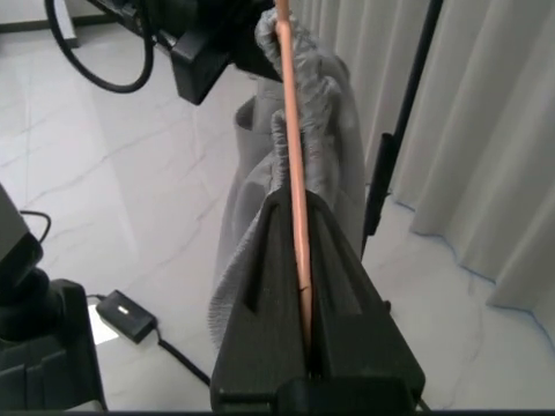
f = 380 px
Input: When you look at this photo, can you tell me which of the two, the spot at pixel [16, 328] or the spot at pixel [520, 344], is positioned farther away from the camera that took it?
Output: The spot at pixel [520, 344].
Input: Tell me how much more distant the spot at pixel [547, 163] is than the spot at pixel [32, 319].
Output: About 0.63 m.
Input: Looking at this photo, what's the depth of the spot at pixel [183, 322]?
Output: About 1.28 m.
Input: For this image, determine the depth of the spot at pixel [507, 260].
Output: About 1.34 m.
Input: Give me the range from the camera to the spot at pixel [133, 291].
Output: About 1.36 m.
